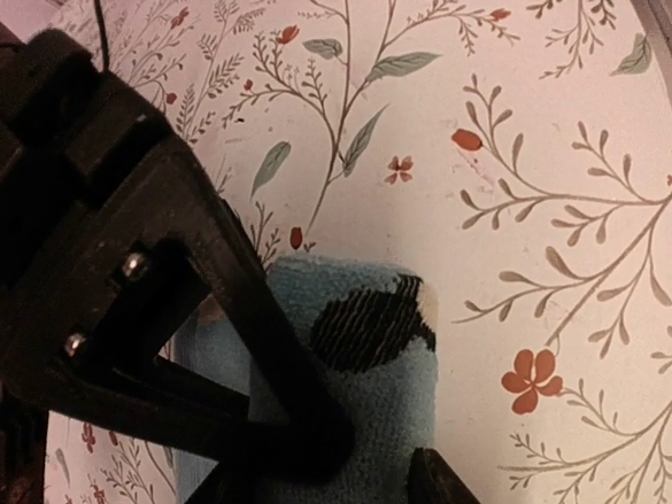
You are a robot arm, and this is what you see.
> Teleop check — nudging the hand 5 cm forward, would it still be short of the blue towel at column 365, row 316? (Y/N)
N
